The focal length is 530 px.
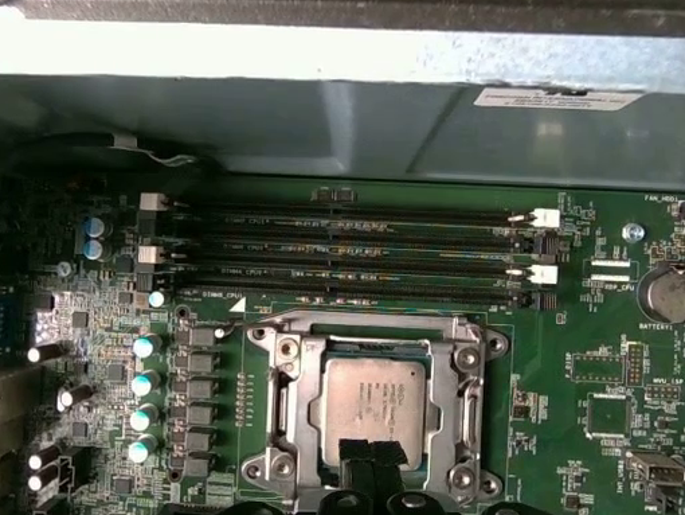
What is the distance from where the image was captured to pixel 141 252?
198 mm

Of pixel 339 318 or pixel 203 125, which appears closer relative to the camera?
pixel 203 125

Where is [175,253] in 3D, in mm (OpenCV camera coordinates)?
(-67, -2, 211)

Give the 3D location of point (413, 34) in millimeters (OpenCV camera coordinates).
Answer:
(9, -28, 65)

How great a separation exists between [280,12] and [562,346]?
0.612 feet

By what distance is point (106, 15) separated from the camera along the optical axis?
2.58 inches

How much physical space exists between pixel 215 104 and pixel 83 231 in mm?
112

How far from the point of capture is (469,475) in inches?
8.14

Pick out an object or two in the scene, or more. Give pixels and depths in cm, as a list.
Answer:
- cpu cover (465,414): 20.7 cm

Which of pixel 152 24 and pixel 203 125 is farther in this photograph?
pixel 203 125

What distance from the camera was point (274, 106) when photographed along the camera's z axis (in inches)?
5.40

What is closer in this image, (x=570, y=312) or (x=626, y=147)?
(x=626, y=147)

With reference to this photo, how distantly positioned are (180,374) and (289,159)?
3.83 inches

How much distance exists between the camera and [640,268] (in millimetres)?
211

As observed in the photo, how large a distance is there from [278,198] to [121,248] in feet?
0.224

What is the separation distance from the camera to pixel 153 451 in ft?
0.708

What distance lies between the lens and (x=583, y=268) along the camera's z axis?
0.694 feet

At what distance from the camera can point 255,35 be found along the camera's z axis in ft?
0.214
